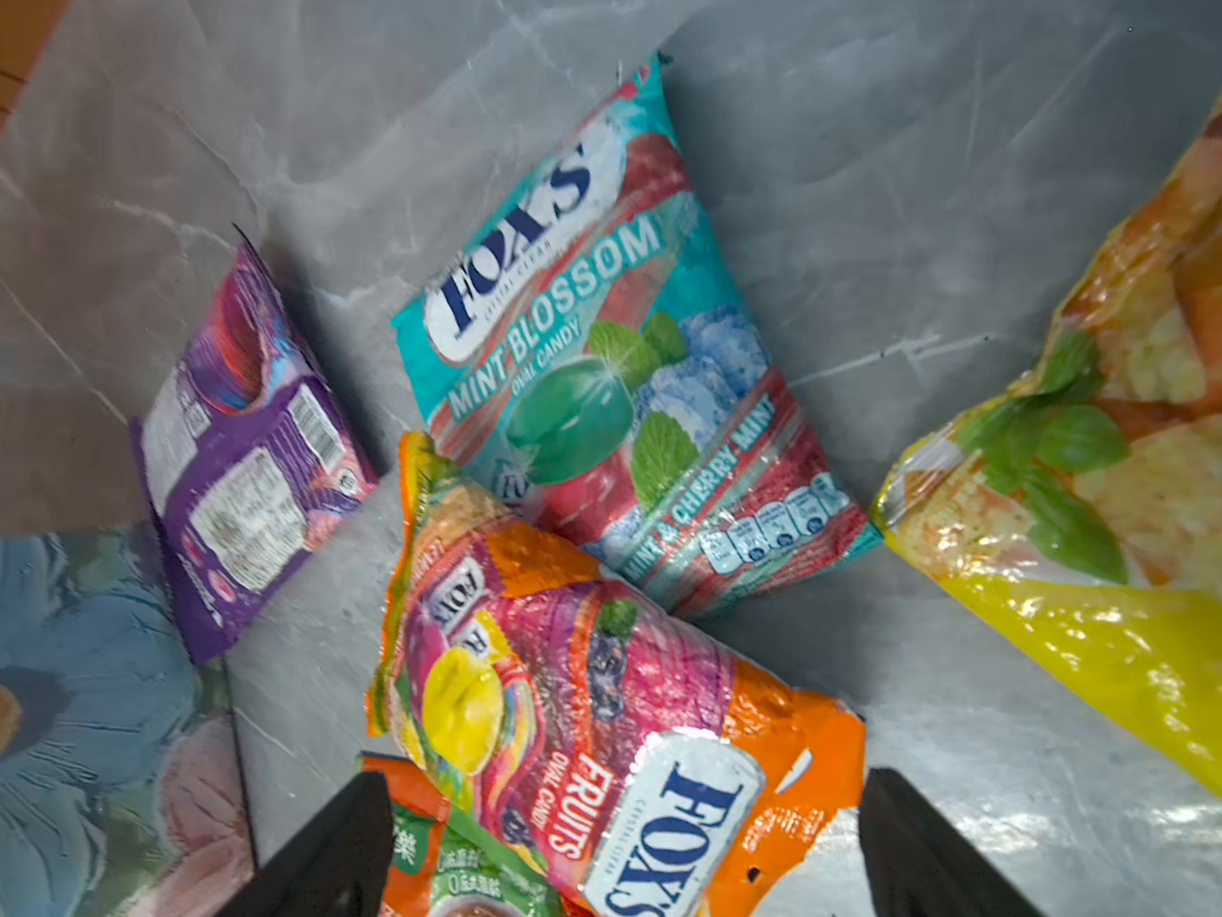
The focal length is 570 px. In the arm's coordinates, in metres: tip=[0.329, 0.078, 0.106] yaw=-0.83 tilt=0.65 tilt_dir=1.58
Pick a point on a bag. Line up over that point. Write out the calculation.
Bag: at (600, 387)
Spot straight below the gripper: (727, 678)
Gap right in the picture ≈ -0.038 m
Gap up in the picture ≈ 0.069 m
Picture right, in the arm's axes = (cos(yaw), sin(yaw)) = (cos(-0.83), sin(-0.83)) = (0.675, -0.738)
Picture up, in the arm's axes = (-sin(yaw), cos(yaw)) = (0.738, 0.675)
Move = gap right · picture right + gap up · picture up = -0.038 · (0.675, -0.738) + 0.069 · (0.738, 0.675) = (0.025, 0.075) m
Goal = tip + move = (0.329, 0.078) + (0.025, 0.075) = (0.354, 0.153) m
Distance to move = √(0.025² + 0.075²) = 0.079 m
Already lined up (within 0.02 m)? 0.079 ≥ 0.02, so no
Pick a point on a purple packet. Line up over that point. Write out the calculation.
Purple packet: at (254, 469)
Spot straight below the gripper: (727, 678)
Gap right in the picture ≈ -0.235 m
Gap up in the picture ≈ 0.044 m
Picture right, in the arm's axes = (cos(yaw), sin(yaw)) = (cos(-0.83), sin(-0.83)) = (0.675, -0.738)
Picture up, in the arm's axes = (-sin(yaw), cos(yaw)) = (0.738, 0.675)
Move = gap right · picture right + gap up · picture up = -0.235 · (0.675, -0.738) + 0.044 · (0.738, 0.675) = (-0.126, 0.203) m
Goal = tip + move = (0.329, 0.078) + (-0.126, 0.203) = (0.203, 0.281) m
Distance to move = √((-0.126)² + 0.203²) = 0.239 m
Already lined up (within 0.02 m)? 0.239 ≥ 0.02, so no
